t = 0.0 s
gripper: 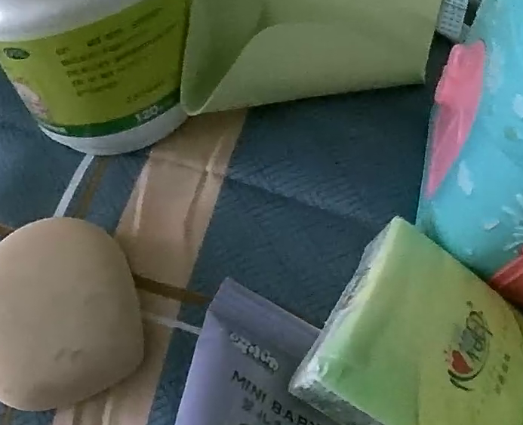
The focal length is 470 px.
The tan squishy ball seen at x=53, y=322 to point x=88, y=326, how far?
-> 0.9 centimeters
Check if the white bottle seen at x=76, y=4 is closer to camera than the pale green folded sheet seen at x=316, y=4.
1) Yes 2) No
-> 1
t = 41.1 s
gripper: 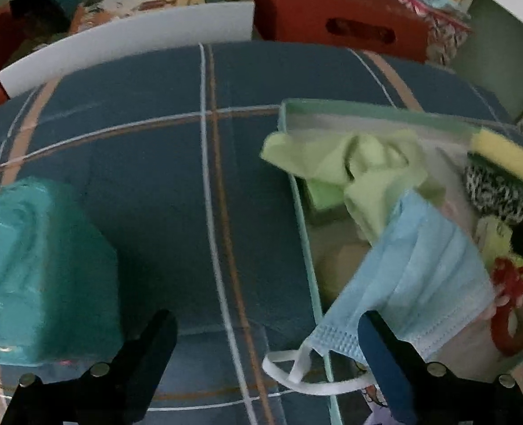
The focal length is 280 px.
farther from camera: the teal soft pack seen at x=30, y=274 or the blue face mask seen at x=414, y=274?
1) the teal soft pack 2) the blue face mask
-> 2
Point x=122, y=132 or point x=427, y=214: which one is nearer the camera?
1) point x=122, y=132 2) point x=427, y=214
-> 2
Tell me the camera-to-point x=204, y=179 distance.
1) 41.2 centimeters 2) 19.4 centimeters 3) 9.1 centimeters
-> 2
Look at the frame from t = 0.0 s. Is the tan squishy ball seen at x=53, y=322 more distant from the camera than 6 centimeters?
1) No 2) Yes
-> 2
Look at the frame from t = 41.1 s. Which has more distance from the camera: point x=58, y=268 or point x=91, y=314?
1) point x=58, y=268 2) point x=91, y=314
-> 2
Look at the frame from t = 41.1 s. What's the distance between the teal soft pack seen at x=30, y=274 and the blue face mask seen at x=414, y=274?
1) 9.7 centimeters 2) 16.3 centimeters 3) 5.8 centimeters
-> 2
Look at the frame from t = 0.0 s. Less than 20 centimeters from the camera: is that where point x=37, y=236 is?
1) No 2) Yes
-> 2
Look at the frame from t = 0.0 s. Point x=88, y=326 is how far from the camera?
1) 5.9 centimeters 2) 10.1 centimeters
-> 2
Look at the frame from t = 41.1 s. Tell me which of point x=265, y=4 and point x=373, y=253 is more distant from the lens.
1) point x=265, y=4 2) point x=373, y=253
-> 1
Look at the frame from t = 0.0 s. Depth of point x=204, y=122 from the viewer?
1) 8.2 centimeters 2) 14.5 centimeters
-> 2
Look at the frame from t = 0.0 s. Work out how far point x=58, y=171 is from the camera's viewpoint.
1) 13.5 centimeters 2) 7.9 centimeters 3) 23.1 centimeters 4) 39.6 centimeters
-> 1
